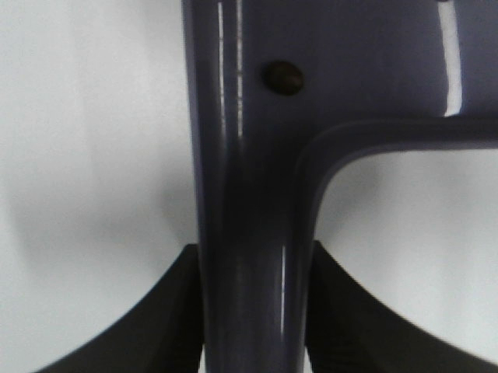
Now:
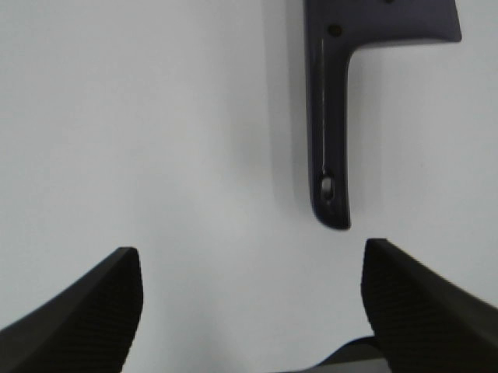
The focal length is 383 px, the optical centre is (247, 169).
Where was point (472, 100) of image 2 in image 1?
out of view
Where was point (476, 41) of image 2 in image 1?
out of view
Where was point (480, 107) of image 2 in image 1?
out of view
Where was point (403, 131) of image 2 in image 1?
out of view
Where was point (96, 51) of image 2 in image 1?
out of view
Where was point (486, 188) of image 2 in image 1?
out of view
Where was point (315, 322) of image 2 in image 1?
out of view
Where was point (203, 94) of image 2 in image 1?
out of view
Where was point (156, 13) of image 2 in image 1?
out of view
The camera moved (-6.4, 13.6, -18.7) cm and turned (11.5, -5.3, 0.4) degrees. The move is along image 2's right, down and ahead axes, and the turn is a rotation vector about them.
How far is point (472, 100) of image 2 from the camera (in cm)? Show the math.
In image 1: out of view, so can't triangulate
Depth ≈ 28.3 cm
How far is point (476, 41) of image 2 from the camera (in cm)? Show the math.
In image 1: out of view, so can't triangulate
Depth ≈ 27.7 cm
